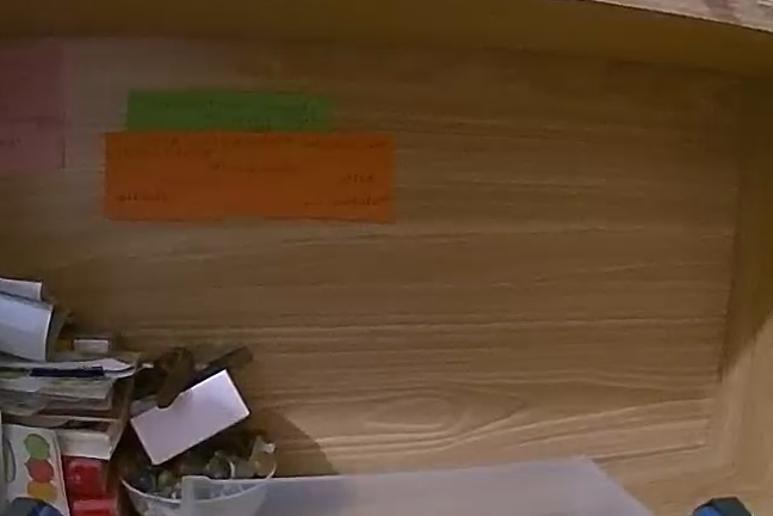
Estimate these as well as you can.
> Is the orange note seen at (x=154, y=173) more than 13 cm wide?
No.
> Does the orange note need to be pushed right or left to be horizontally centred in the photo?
Right.
